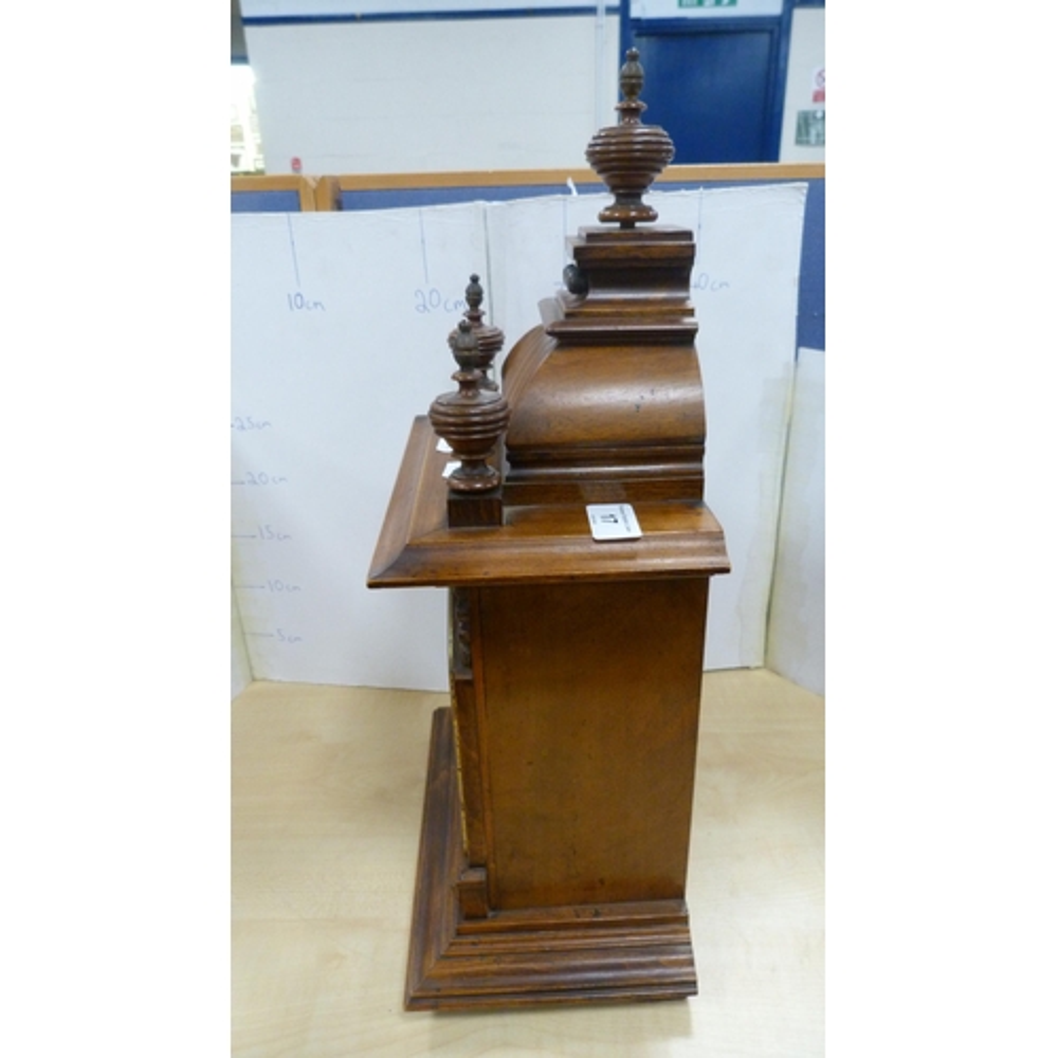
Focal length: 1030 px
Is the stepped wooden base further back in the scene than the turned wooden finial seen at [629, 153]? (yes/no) Yes.
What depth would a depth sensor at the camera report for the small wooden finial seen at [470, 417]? 47.3 cm.
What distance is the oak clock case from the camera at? 52.1 cm.
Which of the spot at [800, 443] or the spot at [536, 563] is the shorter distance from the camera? The spot at [536, 563].
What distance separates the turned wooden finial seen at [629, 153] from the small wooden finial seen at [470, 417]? 15.3 cm.
